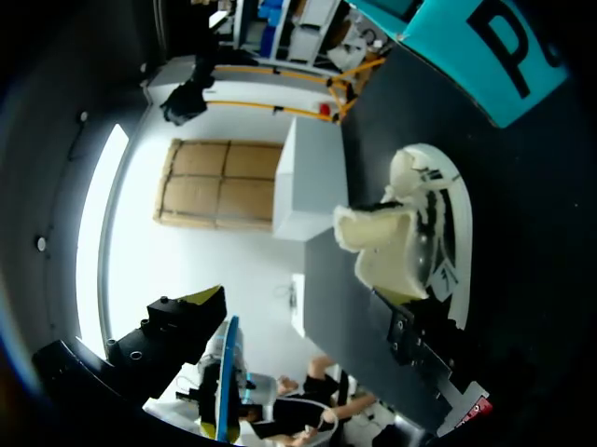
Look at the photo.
<question>Compute the norm of the vector from the shoe at <410, 233> to the surface at <256, 98>. Answer in millimetres.</question>
<answer>2322 mm.</answer>
<question>Give an estimate of the distance between the surface at <235, 276> and the surface at <399, 305>. Answer in millimetres.</question>
<answer>1574 mm.</answer>
<question>distance camera the surface at <256, 98>
Answer in millimetres.</question>
<answer>1901 mm.</answer>
<question>What's the camera depth reading for the shoe at <410, 233>? Answer in millimetres.</question>
<answer>146 mm.</answer>
<question>Find the depth of the surface at <184, 199>. Answer in millimetres.</question>
<answer>1438 mm.</answer>
<question>Which is closer: the surface at <218, 182>, the surface at <399, 305>?</question>
<answer>The surface at <399, 305>.</answer>
<question>Roughly how far is the surface at <405, 86> from the surface at <321, 337> in the actual scene? Answer in millimetres.</question>
<answer>688 mm.</answer>
